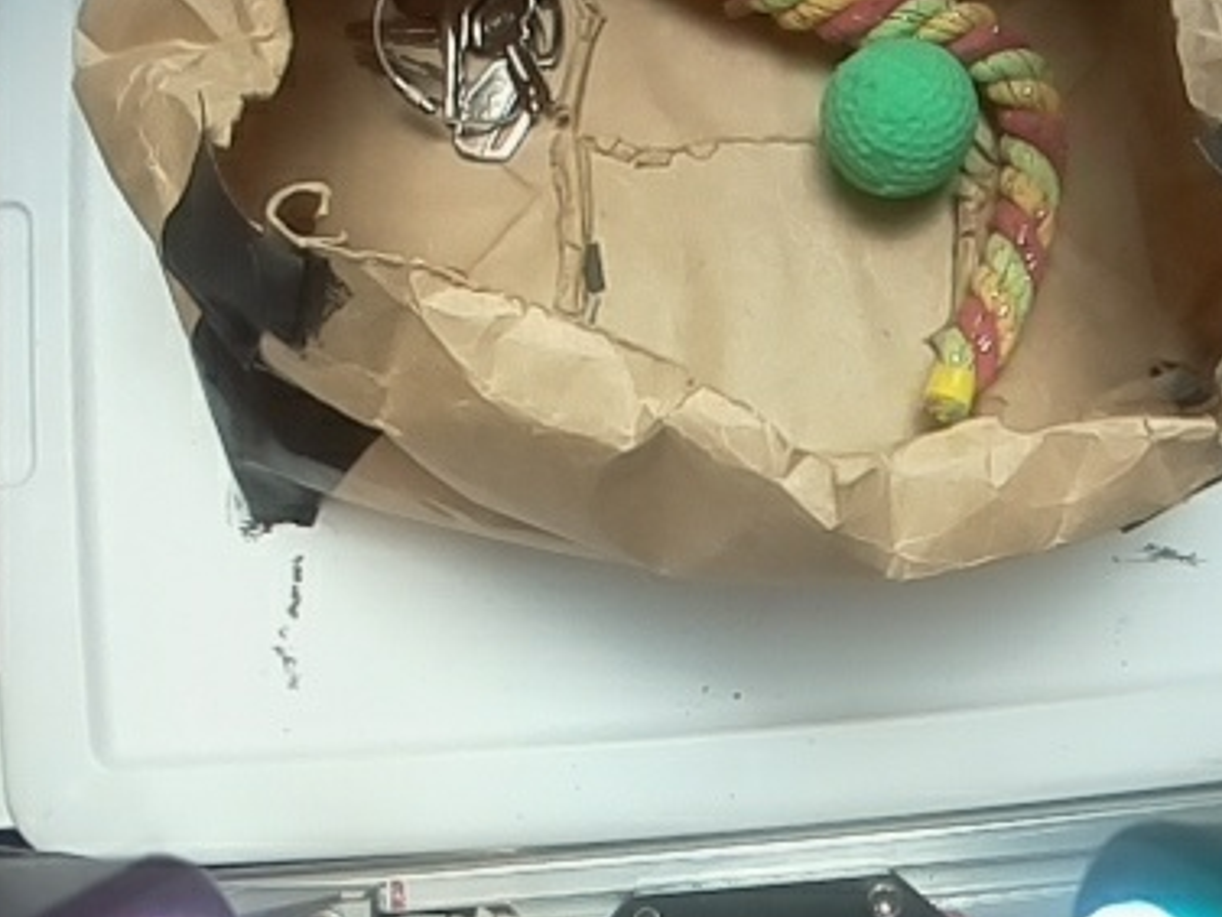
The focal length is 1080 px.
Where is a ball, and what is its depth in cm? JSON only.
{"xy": [898, 118], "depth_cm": 28.9}
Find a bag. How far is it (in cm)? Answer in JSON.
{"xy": [622, 401], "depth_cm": 20.2}
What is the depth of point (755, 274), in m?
0.32
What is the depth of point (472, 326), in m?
0.20
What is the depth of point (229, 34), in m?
0.22
